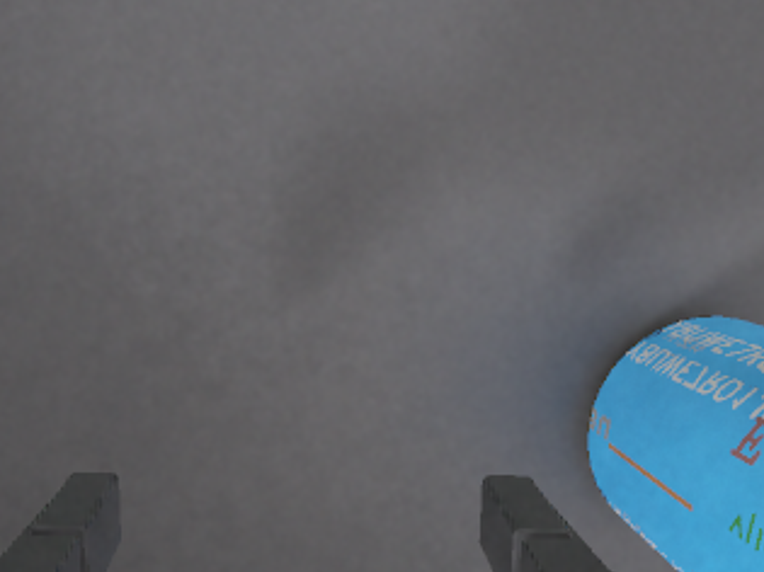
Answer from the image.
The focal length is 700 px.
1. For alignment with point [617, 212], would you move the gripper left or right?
right
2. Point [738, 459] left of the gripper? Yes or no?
no
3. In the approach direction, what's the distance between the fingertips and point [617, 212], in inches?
3.5 inches
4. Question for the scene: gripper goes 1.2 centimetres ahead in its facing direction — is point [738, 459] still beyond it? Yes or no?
yes
